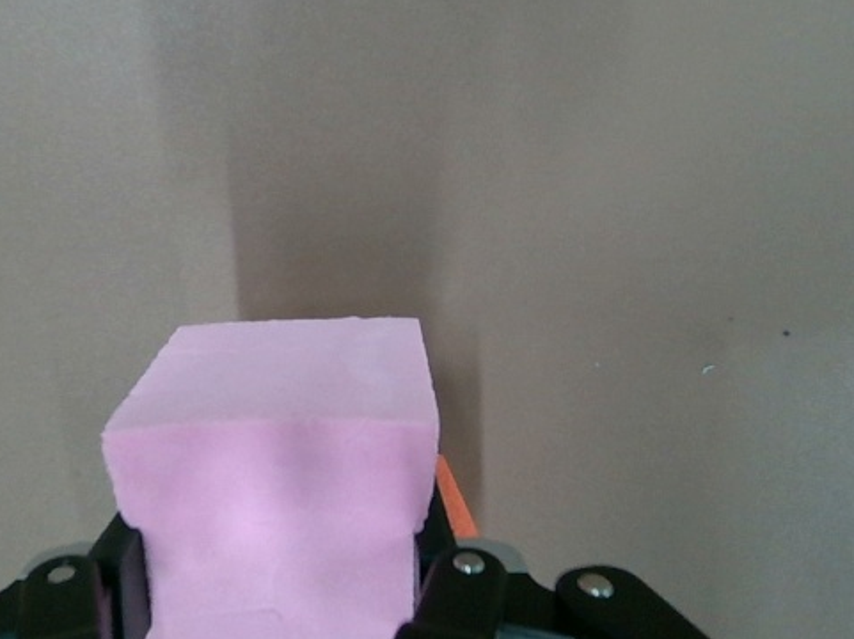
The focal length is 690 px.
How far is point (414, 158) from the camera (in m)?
0.224
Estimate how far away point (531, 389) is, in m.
0.241
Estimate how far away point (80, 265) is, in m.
0.225
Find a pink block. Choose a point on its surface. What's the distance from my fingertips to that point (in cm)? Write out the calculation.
Where the fingertips would meet: pixel (287, 501), depth: about 16.4 cm
Pink block: pixel (270, 448), depth: about 12.1 cm
Forward = object depth - fingertip depth = 12.1 - 16.4 = -4.3 cm
Right of the fingertips: about 0.0 cm
Down from the fingertips: about -2.5 cm
Total distance = sqrt(forward^2 + right^2 + down^2) = sqrt((-4.3)^2 + 0.0^2 + (-2.5)^2) = 5.0 cm
